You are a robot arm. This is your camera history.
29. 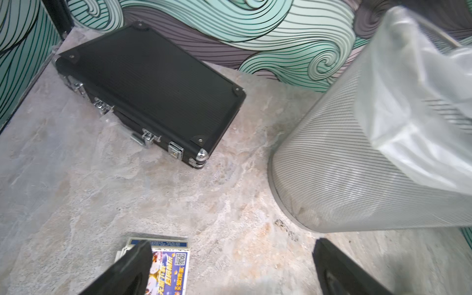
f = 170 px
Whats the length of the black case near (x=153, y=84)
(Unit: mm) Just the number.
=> 298
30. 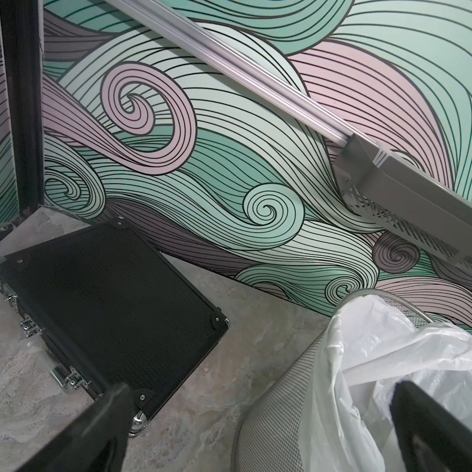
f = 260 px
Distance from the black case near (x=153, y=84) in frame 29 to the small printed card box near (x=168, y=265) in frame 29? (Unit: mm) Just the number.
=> 285
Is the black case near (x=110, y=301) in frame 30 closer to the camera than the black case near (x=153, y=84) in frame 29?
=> no
